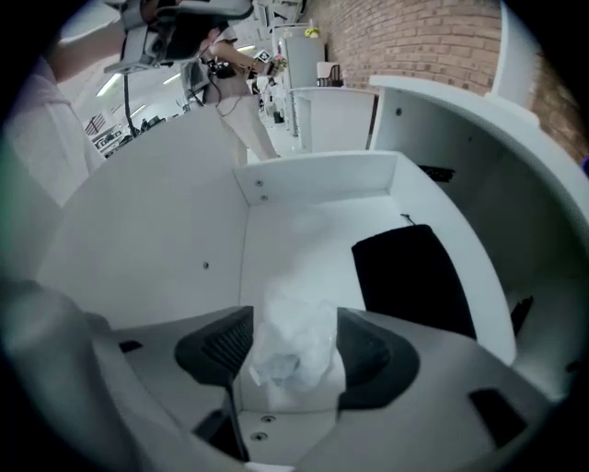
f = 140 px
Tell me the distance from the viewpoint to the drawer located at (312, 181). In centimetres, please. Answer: I'd estimate 23.5 cm.
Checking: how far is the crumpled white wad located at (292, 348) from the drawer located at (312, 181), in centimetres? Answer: Looks like 25.2 cm.
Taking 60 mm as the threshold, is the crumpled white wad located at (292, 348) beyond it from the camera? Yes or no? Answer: Yes
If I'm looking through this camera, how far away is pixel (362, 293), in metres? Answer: Somewhere near 0.164 m.
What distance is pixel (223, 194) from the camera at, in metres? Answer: Roughly 0.169 m.
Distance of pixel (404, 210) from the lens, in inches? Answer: 8.4 in from the camera.
